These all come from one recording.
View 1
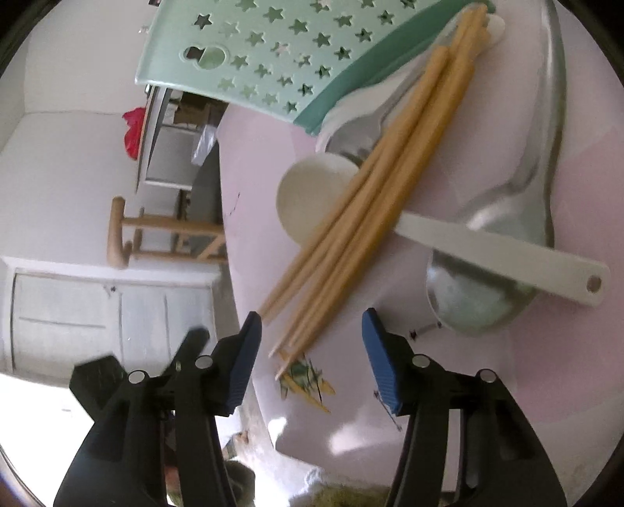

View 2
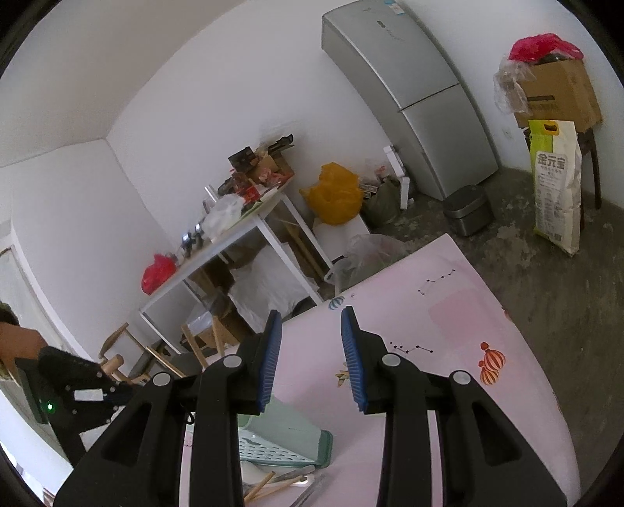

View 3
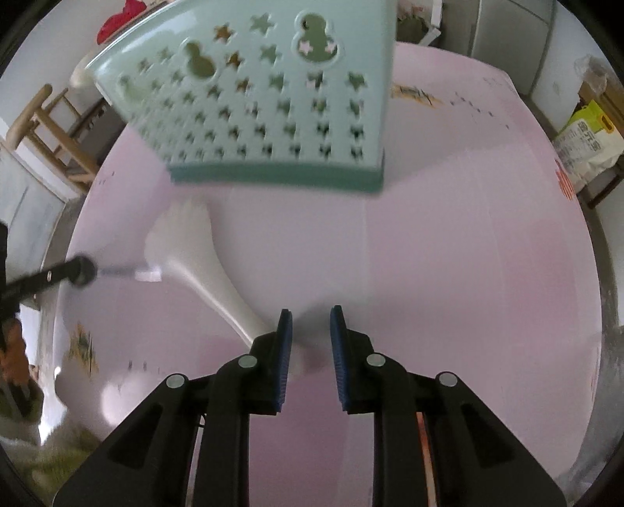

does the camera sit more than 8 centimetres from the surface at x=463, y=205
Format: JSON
{"estimate": true}
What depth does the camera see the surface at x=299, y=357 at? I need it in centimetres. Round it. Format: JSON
{"estimate_cm": 13}
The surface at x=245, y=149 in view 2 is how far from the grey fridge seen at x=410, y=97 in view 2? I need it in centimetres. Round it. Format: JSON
{"estimate_cm": 125}
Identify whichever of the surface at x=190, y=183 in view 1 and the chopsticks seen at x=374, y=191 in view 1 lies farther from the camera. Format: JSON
{"estimate": "surface at x=190, y=183 in view 1"}
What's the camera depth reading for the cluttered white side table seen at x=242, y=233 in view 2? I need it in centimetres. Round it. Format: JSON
{"estimate_cm": 95}
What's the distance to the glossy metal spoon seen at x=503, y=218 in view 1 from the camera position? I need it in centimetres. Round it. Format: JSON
{"estimate_cm": 7}
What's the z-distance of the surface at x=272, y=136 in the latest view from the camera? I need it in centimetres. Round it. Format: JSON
{"estimate_cm": 13}
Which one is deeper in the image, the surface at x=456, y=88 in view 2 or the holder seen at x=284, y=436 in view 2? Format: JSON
{"estimate": "surface at x=456, y=88 in view 2"}
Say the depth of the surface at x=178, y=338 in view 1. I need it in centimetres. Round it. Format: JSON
{"estimate_cm": 159}
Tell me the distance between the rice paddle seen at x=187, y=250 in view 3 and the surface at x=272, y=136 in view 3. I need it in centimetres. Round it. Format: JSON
{"estimate_cm": 10}
